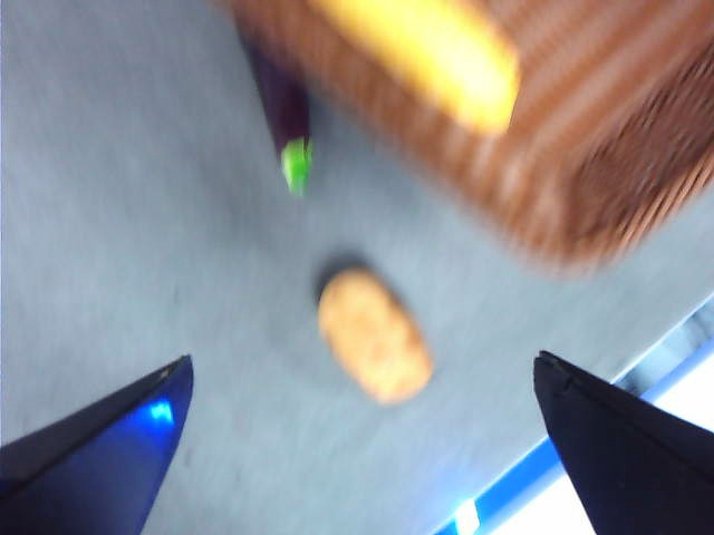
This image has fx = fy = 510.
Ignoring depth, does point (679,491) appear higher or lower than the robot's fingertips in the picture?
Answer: lower
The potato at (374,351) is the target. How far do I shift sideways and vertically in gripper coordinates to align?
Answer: right: 6 mm, down: 90 mm
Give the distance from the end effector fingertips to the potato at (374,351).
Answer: about 190 mm
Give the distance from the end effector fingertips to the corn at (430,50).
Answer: about 155 mm
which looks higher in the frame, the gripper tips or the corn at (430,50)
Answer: the corn at (430,50)
